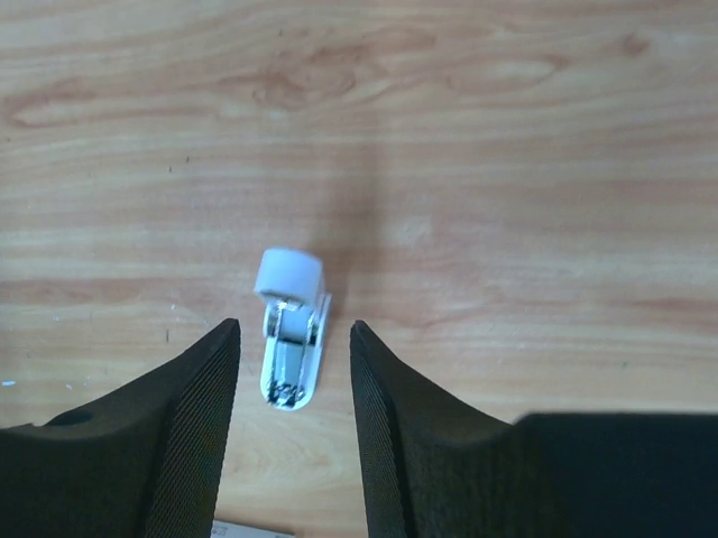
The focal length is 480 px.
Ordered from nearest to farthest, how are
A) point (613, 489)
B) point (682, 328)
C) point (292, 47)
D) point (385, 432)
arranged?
point (613, 489) < point (385, 432) < point (292, 47) < point (682, 328)

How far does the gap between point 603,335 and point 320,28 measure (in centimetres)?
19.0

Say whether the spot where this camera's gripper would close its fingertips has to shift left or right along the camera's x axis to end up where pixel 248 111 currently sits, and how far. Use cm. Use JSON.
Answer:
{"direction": "left", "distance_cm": 3.1}

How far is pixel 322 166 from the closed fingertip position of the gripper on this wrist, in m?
0.101

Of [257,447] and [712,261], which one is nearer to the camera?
[712,261]

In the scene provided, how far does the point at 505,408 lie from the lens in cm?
24.6

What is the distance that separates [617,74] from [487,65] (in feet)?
0.174

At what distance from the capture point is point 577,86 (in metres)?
0.211

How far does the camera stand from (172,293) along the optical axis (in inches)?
9.49

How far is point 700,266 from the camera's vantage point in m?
0.226

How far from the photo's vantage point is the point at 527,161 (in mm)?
219

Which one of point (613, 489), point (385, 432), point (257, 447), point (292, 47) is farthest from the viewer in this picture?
point (257, 447)

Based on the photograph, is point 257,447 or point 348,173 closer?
point 348,173

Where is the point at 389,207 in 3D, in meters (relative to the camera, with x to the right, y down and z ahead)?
(0.014, -0.028, 0.226)

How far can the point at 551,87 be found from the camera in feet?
0.695

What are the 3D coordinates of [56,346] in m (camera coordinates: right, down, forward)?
(-0.167, 0.043, 0.252)

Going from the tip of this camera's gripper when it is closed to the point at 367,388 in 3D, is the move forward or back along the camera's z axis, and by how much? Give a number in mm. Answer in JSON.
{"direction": "back", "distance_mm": 50}

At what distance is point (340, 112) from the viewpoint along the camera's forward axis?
21.8 centimetres

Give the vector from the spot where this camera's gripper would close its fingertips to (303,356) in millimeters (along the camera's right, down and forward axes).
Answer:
(-6, 23, 78)

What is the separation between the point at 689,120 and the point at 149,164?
240 mm

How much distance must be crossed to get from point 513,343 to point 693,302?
0.261 feet

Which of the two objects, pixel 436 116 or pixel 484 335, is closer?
pixel 436 116

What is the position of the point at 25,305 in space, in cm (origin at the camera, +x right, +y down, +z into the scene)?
(-18.3, 2.0, 24.7)

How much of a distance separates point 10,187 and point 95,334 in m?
0.088

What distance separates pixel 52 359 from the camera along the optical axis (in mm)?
254

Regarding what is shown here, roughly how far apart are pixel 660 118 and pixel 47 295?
30.5 centimetres

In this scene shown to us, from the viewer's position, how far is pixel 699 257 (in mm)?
225
